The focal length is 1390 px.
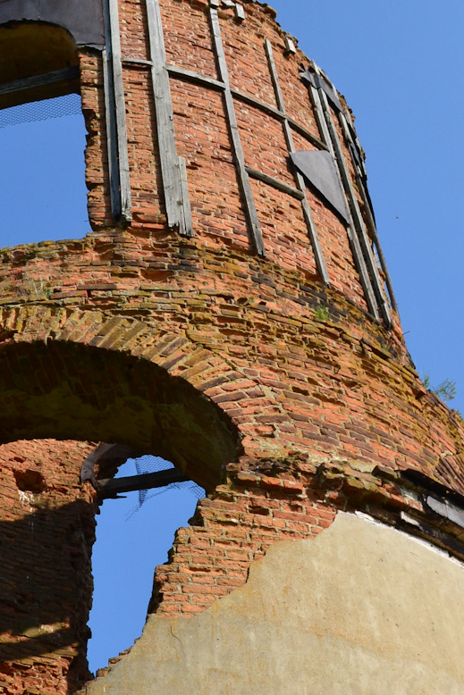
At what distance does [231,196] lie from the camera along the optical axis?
32.2ft

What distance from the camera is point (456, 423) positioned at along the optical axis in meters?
9.35

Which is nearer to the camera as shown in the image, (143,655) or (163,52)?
(143,655)

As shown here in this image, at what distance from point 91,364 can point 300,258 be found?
2.20 m

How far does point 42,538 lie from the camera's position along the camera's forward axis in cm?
1178

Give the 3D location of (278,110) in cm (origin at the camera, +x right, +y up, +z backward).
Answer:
(36, 184, -1108)

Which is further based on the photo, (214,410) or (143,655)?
(214,410)

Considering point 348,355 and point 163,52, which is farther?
point 163,52

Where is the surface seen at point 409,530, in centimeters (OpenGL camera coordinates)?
(98, -101, -765)

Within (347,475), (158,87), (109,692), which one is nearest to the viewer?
(109,692)

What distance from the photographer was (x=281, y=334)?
836 centimetres

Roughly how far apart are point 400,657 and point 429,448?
75.7 inches

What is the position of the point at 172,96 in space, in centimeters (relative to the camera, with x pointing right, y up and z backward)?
(-44, 185, -1047)

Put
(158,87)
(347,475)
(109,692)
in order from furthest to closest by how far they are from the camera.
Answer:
1. (158,87)
2. (347,475)
3. (109,692)

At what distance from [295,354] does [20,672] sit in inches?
155

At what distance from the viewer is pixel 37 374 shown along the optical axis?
824 cm

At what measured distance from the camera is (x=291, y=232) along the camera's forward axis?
32.6 feet

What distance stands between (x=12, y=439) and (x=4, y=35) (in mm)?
3997

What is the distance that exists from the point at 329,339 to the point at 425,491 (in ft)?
4.11

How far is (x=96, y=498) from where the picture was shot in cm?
1260

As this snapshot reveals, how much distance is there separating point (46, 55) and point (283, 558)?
6022 mm

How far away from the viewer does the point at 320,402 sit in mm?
8024

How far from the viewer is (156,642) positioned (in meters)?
6.37
